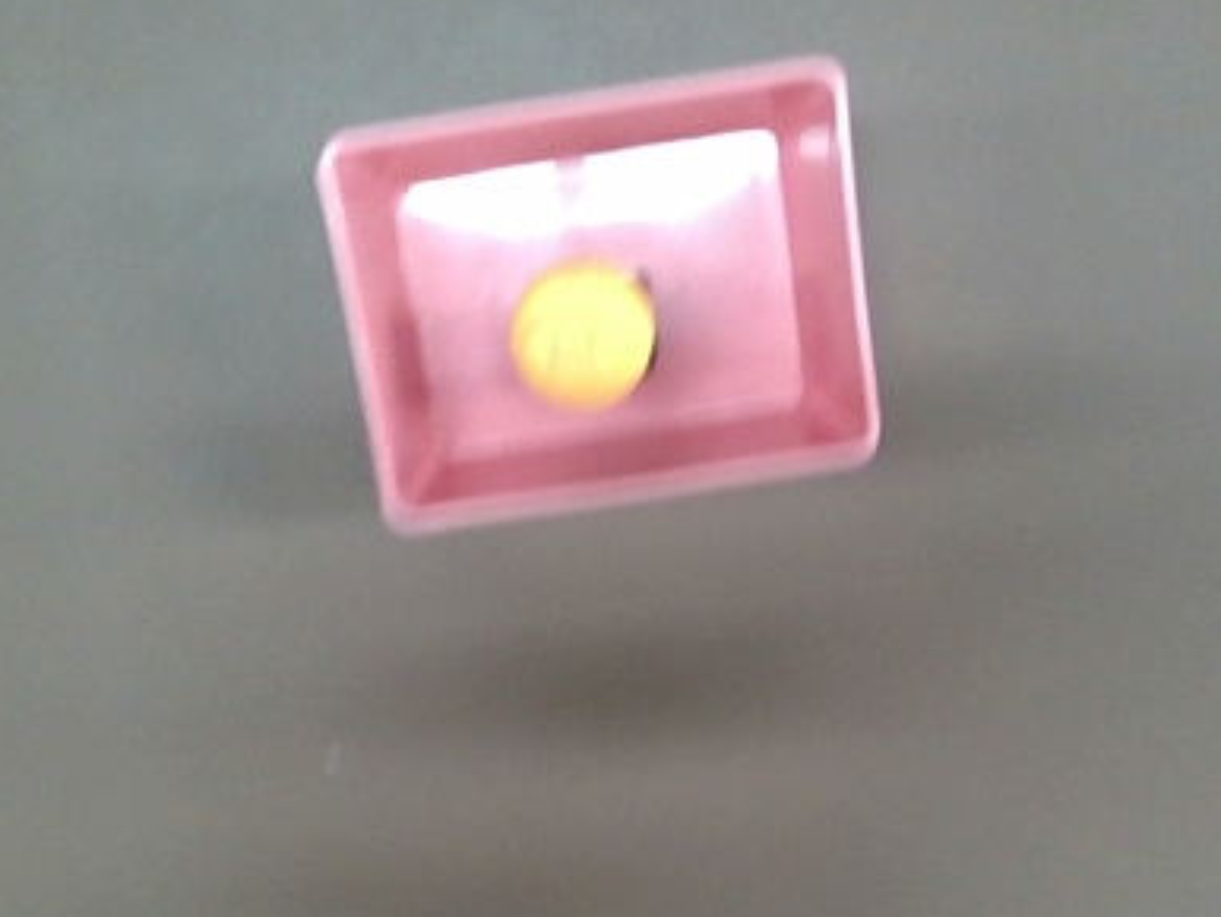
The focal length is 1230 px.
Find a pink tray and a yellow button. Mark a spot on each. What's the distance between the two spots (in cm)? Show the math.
Pink tray: pixel (706, 184), depth ≈ 39.2 cm
Yellow button: pixel (580, 336), depth ≈ 32.6 cm
Difference across the image ≈ 7.3 cm
Depth difference = 39.2 - 32.6 = 6.6 cm
Straight-line distance = √(difference across the image² + depth difference²) = √(7.3² + 6.6²) = 9.8 cm
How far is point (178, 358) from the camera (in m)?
0.403
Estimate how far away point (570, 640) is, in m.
0.430
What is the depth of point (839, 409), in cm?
37.6
